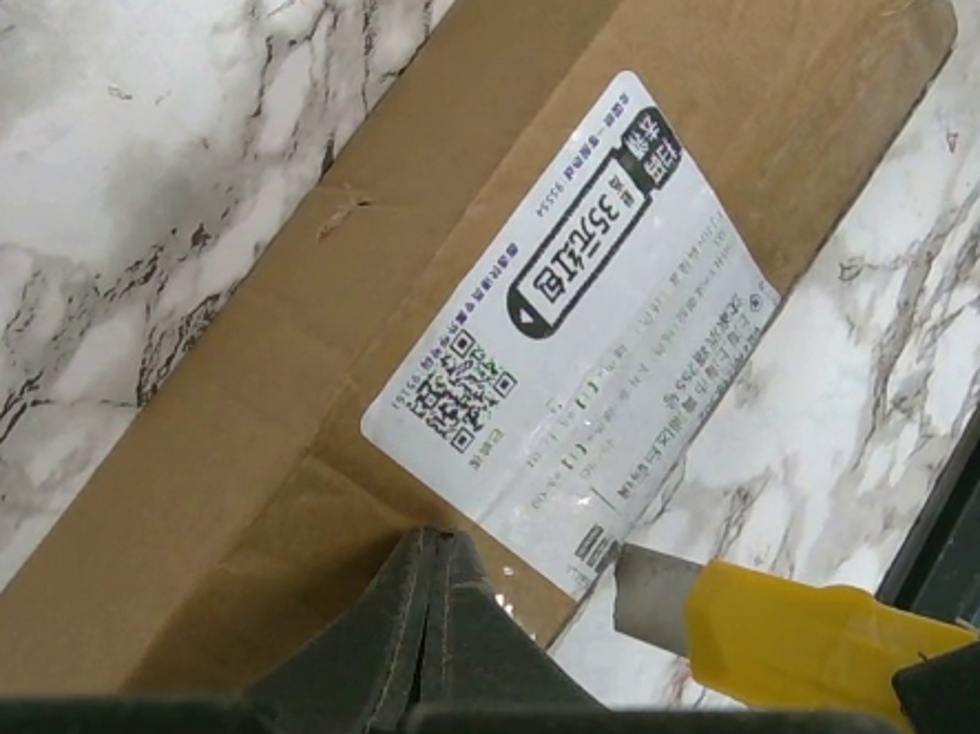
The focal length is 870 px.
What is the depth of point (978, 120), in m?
0.326
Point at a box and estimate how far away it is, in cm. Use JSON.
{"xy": [655, 63], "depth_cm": 14.5}
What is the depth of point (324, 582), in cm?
13.8
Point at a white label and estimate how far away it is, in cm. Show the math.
Position in the image: (551, 394)
Endpoints: (467, 514), (710, 188)
Size in pixels = sqrt((710 - 467)^2 + (514 - 188)^2) = 407 px
Actual size ≈ 7.4 cm
Distance = focal length * actual size / size in pixels = 870 * 7.4 / 407 = 15.8 cm
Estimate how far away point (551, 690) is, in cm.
8.1
